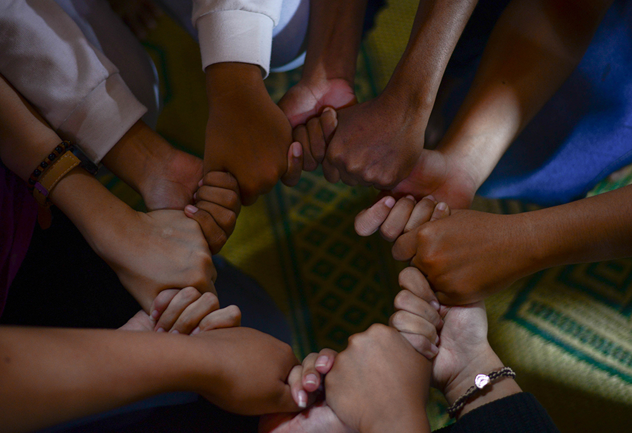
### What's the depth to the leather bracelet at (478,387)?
approx. 0.420 m

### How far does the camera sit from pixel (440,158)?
approx. 0.496 m

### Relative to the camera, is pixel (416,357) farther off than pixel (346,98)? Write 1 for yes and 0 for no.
0

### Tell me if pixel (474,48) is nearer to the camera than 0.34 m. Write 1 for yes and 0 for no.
0

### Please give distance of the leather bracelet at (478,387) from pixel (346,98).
approx. 0.298 m

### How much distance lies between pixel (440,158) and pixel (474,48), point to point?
approx. 0.152 m

